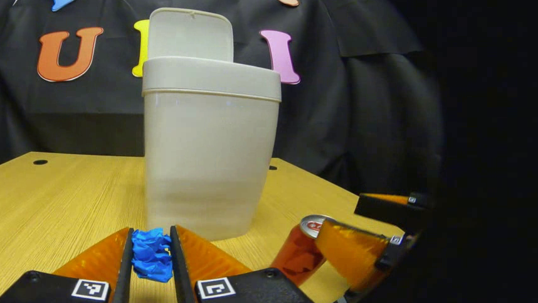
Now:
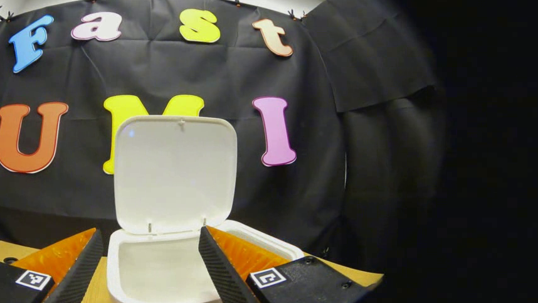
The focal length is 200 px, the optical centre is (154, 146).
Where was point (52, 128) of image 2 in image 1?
[90, 45]
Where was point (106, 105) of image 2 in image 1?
[136, 26]
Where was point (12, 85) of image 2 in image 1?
[51, 19]
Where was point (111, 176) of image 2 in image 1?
[139, 78]
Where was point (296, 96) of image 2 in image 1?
[301, 36]
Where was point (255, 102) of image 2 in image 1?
[262, 32]
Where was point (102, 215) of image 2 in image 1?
[131, 110]
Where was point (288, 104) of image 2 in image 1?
[292, 39]
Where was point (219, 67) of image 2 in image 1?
[231, 6]
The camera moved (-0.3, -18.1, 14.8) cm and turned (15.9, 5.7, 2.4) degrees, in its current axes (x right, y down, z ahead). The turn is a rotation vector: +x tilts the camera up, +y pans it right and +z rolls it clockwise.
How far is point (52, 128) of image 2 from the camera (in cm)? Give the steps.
Same point in image 1: (90, 45)
Lens distortion: too large to triangulate
Depth by eye ≈ 64.2 cm
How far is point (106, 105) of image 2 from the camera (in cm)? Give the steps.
Same point in image 1: (136, 26)
Lens distortion: too large to triangulate
Depth by eye ≈ 66.8 cm
